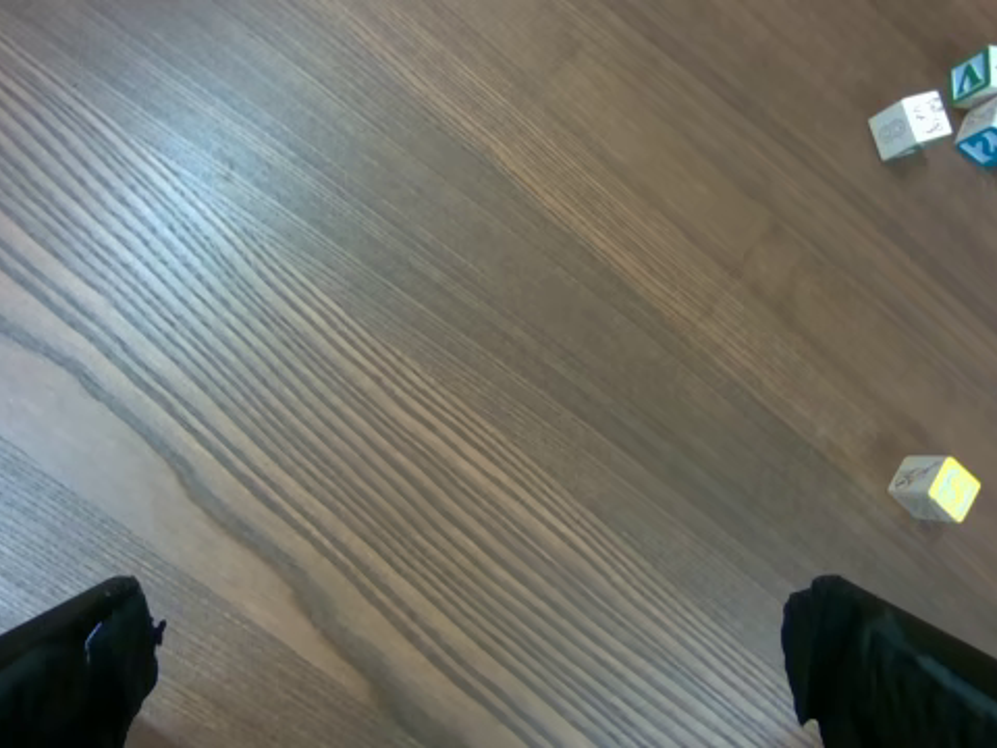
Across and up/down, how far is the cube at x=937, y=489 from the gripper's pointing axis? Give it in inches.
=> 10.7 in to the right, then 6.4 in down
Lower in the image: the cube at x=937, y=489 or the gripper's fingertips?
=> the gripper's fingertips
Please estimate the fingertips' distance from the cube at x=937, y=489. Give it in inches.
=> about 16.0 in
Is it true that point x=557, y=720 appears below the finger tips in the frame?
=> yes
